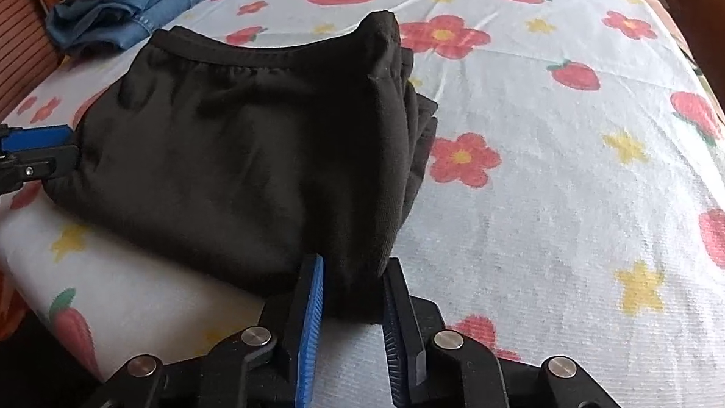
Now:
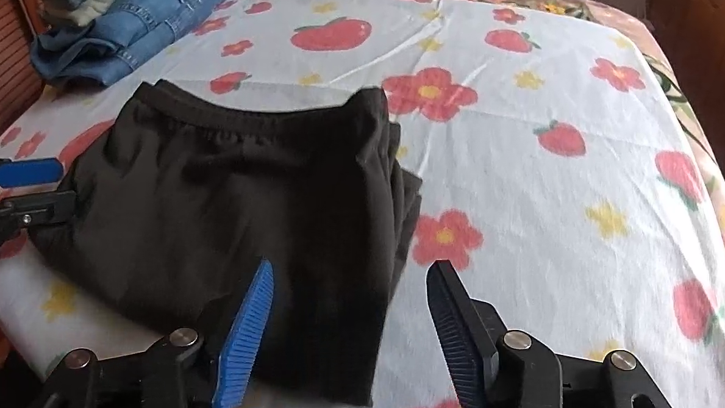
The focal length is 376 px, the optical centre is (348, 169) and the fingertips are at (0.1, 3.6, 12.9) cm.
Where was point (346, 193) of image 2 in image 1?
[358, 114]
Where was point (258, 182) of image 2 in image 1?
[270, 110]
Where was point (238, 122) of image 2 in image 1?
[251, 57]
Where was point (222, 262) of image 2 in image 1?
[233, 185]
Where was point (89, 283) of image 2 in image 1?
[99, 219]
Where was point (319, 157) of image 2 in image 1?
[331, 82]
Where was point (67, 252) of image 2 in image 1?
[78, 194]
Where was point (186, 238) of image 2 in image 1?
[198, 168]
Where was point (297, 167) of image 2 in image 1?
[310, 94]
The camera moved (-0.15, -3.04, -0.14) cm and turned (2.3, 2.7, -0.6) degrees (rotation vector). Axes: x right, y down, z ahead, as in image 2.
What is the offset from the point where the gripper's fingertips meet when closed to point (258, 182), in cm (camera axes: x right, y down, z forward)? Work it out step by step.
Same point in image 1: (270, 110)
Lens distortion: small
With the camera's turn undone = (270, 110) rotated by (-2.3, -2.7, 0.6) degrees = (252, 124)
Shift in y = 124 - 182 = -58 px
Pixels from centre = 124 - 169 = -45 px
Depth = (focal length · move down - pixels from centre · move ahead) / shift = (376 · (-3.04) - (-45) · (-0.14)) / (-58) = (-1143.04 - 6.3) / (-58) = -1149.34 / (-58) = 19.8 cm
Right of the camera ≈ -4.9 cm
Down from the camera ≈ 0.7 cm
Offset = (right, down, depth) - fingertips = (-4.9, 0.7, 19.8) - (0.1, 3.6, 12.9) = (-5.0, -2.9, 6.9) cm
If I closed now, would that point be between the fingertips? no
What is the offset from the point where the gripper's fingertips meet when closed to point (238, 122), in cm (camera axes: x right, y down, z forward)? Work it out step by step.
Same point in image 1: (251, 57)
Lens distortion: too large to triangulate
Estimated depth ≈ 21.2 cm
Right of the camera ≈ -6.4 cm
Down from the camera ≈ -2.7 cm
Offset = (right, down, depth) - fingertips = (-6.4, -2.7, 21.2) - (0.1, 3.6, 12.9) = (-6.5, -6.3, 8.3) cm
If I closed now, would that point be between the fingertips? no
